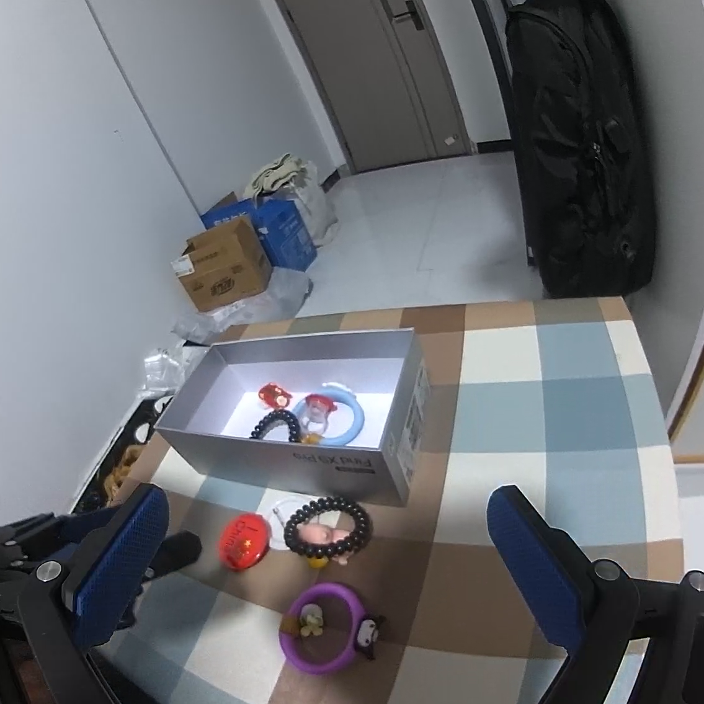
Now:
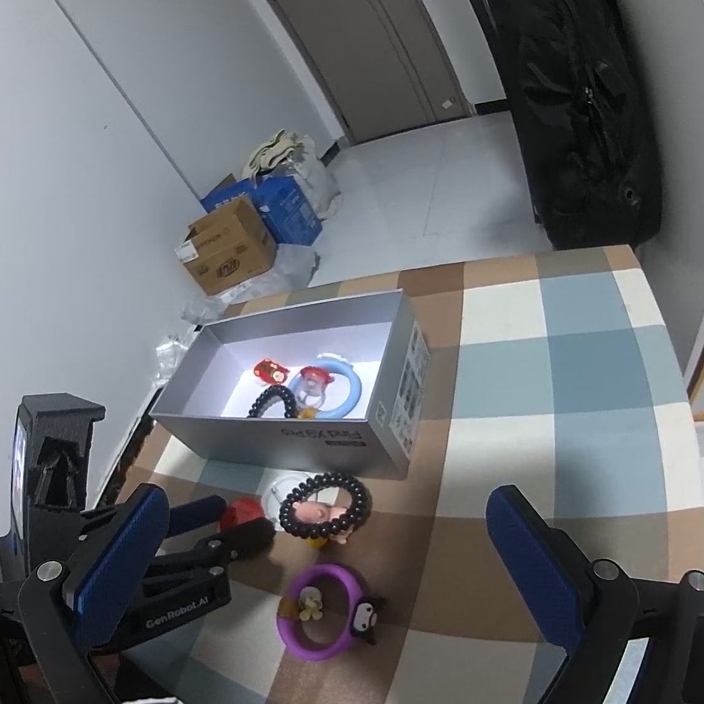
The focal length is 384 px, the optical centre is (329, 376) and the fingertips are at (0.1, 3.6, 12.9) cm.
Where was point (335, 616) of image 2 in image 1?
[336, 633]
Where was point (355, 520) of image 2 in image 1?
[359, 542]
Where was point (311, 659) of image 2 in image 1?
[311, 673]
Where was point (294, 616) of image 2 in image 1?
[295, 631]
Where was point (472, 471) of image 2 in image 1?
[469, 502]
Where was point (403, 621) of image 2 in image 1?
[400, 639]
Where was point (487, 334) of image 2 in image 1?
[486, 374]
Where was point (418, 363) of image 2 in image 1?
[422, 398]
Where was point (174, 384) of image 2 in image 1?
[179, 400]
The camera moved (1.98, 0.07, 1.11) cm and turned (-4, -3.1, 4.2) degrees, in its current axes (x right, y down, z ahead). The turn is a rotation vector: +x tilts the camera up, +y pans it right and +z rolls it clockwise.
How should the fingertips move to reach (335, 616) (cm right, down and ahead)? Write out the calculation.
Match in image 1: (336, 633)
Lens distortion: too large to triangulate
Estimated depth ≈ 17.5 cm
Right of the camera ≈ 0.3 cm
Down from the camera ≈ 12.8 cm
Offset = (right, down, depth) - fingertips = (0.3, 12.8, 17.5) - (0.1, 3.6, 12.9) = (0.2, 9.2, 4.6) cm
Would closing now pinch that exact spot? no
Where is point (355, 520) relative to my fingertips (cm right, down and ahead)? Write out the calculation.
Match in image 1: (359, 542)
Lens distortion: small
Corrected for the turn = (359, 542) rotated by (4, 3.1, -4.2) degrees = (390, 509)
Parallax in x = 390 - 355 = 35 px
Pixels from centre = 390 - 329 = 61 px
Depth = (focal length · move right - pixels from centre · move ahead) / parallax = (384 · 1.98 - 61 · 1.11) / 35 = (760.32 - 67.71) / 35 = 692.61 / 35 = 19.8 cm
Right of the camera ≈ 1.4 cm
Down from the camera ≈ 7.8 cm
Offset = (right, down, depth) - fingertips = (1.4, 7.8, 19.8) - (0.1, 3.6, 12.9) = (1.3, 4.2, 6.9) cm
Would closing now pinch that exact spot? no
